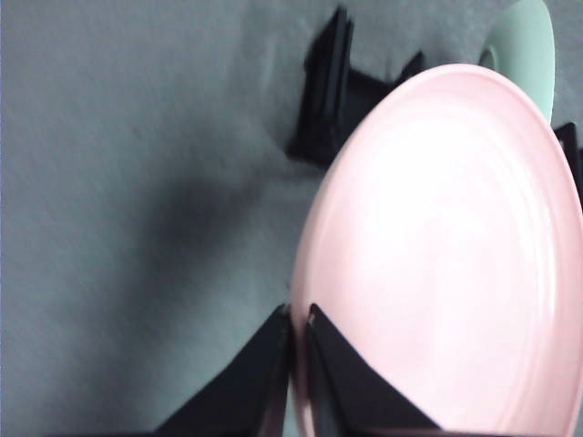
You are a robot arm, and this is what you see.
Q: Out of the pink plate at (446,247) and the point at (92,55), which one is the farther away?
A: the point at (92,55)
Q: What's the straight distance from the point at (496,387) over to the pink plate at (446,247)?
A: about 3.0 in
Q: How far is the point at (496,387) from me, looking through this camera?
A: about 8.0 in
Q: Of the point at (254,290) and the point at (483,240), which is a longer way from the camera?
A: the point at (254,290)
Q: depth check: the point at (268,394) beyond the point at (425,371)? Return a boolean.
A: false
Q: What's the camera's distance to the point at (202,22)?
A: about 15.5 in
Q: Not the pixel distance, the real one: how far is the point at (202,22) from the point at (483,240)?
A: about 12.9 in
